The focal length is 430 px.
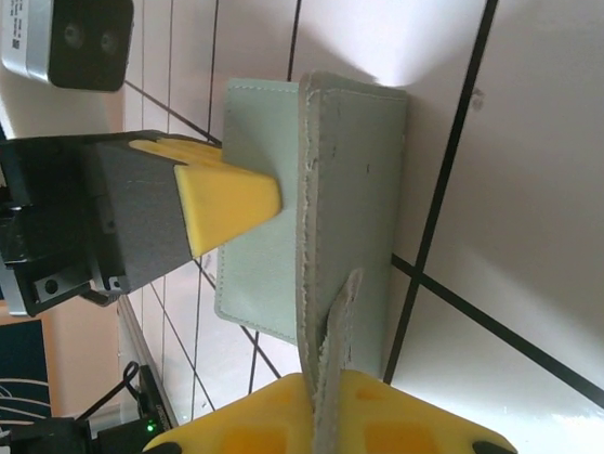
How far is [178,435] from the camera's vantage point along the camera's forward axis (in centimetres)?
6.6

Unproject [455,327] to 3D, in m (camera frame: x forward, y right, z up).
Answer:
(0.126, 0.046, -0.030)

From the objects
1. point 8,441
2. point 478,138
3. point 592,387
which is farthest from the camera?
point 8,441

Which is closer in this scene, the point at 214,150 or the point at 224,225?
the point at 224,225

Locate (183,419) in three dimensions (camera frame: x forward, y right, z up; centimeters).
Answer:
(41.4, -11.6, -18.9)

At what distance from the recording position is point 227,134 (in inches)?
6.87

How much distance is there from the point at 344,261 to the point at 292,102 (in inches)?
3.18

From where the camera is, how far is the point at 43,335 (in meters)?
0.684

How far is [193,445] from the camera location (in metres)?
0.063

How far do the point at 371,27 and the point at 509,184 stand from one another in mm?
76

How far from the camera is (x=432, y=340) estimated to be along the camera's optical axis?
0.134 meters

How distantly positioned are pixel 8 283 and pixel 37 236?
21mm

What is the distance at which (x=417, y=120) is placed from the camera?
133 millimetres

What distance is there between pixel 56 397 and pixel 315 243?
32.74 inches

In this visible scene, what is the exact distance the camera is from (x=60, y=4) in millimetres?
161

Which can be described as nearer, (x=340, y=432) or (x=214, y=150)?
(x=340, y=432)

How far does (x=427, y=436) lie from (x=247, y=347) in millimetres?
207

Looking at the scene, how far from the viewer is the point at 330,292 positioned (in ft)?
0.298

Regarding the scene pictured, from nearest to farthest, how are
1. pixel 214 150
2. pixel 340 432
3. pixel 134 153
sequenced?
pixel 340 432 → pixel 134 153 → pixel 214 150

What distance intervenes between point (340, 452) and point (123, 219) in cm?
13.3

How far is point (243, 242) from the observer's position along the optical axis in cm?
18.3

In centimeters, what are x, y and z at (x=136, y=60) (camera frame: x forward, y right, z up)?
(46.0, -17.4, 17.6)

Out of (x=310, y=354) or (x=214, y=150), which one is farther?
(x=214, y=150)
